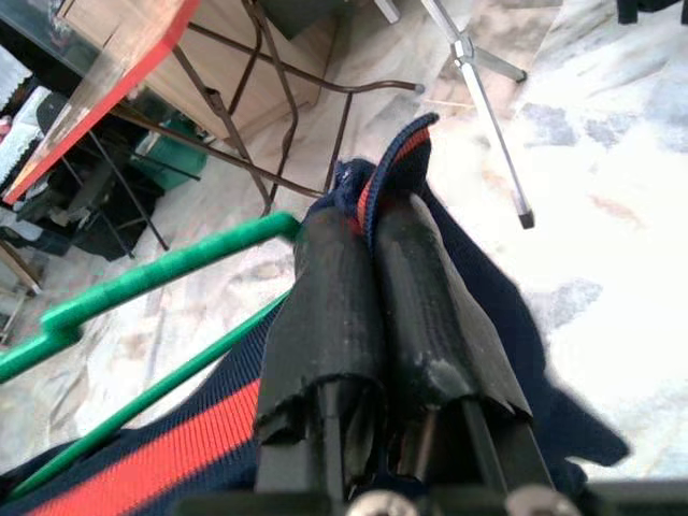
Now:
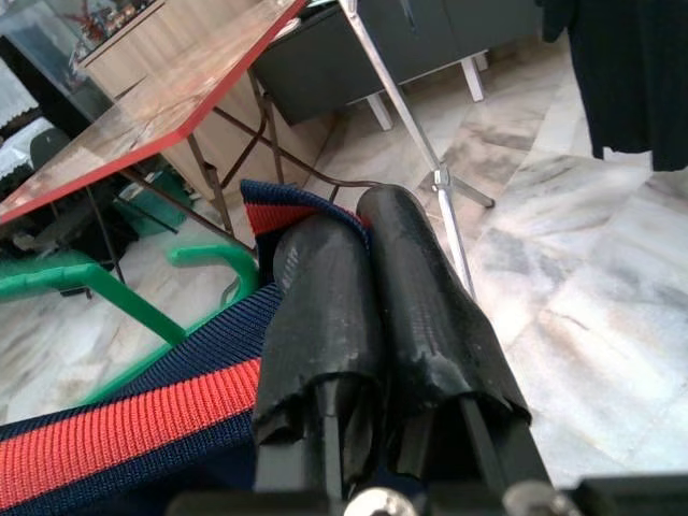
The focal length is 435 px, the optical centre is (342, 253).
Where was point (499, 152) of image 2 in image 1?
[525, 15]
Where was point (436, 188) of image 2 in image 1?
[460, 63]
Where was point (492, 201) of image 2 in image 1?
[524, 73]
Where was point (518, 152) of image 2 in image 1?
[548, 10]
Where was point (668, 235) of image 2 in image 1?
out of view
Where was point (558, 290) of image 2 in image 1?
[611, 155]
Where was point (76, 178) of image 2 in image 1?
[76, 127]
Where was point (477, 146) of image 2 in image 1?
[499, 15]
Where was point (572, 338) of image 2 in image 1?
[633, 202]
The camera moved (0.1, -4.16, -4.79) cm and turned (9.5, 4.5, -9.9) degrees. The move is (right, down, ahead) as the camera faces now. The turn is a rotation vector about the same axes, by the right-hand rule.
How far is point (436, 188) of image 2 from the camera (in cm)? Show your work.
In image 1: (460, 63)
Lens distortion: small
Without the rotation = (460, 63) rotated by (-9.5, -4.5, 9.9) degrees = (442, 164)
Shift in y = 164 − 188 = -24 px
Pixels from centre = 164 − 253 = -89 px
Depth = (focal length × move down − pixels from centre × move ahead) ÷ shift = (435 × (-4.16) − (-89) × (-4.79)) ÷ (-24) = (-1809.6 − 426.31) ÷ (-24) = -2235.91 ÷ (-24) = 93.2 cm
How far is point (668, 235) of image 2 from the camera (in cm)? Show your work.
In image 1: out of view, so can't triangulate
Estimated depth ≈ 89.2 cm
